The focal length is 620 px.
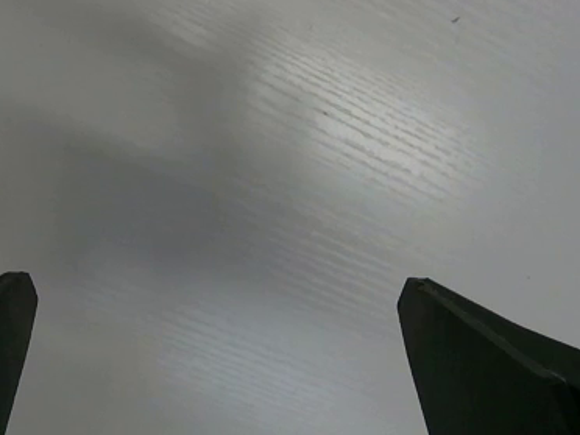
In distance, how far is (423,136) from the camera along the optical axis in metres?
0.26

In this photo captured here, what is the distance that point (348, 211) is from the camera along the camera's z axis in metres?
0.27

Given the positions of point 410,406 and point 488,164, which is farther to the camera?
point 410,406

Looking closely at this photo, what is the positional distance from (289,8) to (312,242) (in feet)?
0.32

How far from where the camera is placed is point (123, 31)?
0.24 metres

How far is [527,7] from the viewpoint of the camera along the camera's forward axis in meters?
0.25

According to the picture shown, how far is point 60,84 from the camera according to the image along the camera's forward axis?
0.785 ft

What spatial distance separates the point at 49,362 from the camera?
0.27 meters

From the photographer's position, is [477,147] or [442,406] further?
[477,147]

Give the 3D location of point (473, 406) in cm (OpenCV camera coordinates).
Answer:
(3.2, 3.3, 11.1)

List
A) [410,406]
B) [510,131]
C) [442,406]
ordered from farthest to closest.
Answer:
[410,406]
[510,131]
[442,406]

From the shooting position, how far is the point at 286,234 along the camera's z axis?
10.42 inches

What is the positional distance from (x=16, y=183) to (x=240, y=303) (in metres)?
0.11

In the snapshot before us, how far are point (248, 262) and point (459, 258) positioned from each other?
92mm

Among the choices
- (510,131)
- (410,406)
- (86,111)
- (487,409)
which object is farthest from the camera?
(410,406)

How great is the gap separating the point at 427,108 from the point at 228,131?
8.3cm

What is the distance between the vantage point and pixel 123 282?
0.858 ft

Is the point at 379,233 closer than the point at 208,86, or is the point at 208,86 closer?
the point at 208,86

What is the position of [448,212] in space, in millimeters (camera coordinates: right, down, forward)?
(67, -2, 270)

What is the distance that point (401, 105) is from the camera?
25.7 cm

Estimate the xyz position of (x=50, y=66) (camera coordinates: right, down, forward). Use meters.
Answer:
(-0.096, -0.061, 0.237)

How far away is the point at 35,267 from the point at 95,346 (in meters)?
0.04

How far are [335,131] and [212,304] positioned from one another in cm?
9.1
